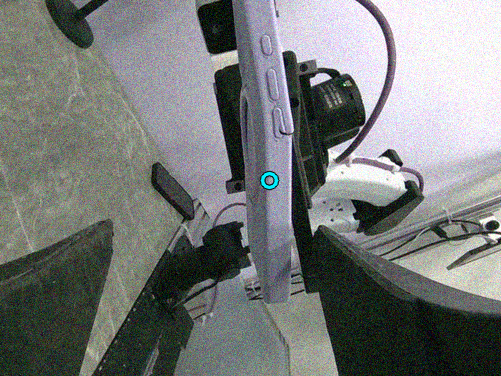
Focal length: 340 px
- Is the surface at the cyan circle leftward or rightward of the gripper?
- Horizontally, the surface at the cyan circle is offset from the gripper to the right.
